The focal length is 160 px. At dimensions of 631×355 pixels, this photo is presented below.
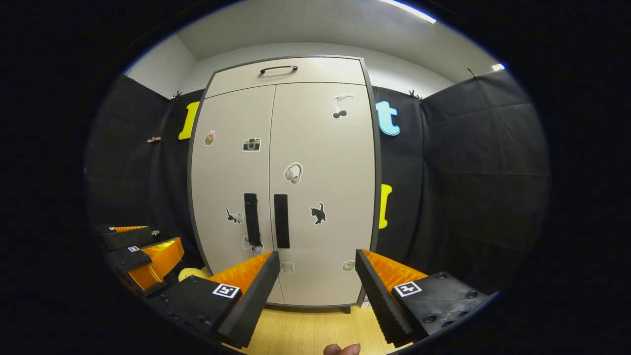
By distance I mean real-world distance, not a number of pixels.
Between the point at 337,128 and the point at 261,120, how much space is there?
19.5 cm

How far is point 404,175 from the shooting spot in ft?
3.038

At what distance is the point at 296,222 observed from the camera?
366 millimetres

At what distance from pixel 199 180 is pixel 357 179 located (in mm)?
447

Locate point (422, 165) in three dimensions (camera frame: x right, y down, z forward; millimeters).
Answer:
(632, -109, 787)

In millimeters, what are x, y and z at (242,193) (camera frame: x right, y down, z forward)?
(-186, 33, 365)

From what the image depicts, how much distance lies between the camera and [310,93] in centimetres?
35.5

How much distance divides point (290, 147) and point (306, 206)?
6.40 inches

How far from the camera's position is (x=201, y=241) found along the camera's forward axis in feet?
1.249

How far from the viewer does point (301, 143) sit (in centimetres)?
36.0

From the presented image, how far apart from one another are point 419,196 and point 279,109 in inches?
35.04

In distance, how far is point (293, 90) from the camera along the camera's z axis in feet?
1.165

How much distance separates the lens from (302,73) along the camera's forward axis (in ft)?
1.157

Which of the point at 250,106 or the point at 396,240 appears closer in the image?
the point at 250,106

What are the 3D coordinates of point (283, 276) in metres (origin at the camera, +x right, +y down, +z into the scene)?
(-0.098, 0.319, 0.378)

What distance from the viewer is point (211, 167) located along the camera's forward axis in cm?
36.9

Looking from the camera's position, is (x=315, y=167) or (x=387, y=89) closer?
(x=315, y=167)

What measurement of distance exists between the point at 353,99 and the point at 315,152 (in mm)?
192

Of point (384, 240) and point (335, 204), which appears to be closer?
point (335, 204)

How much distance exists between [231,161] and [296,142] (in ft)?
0.581

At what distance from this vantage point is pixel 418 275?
77 mm
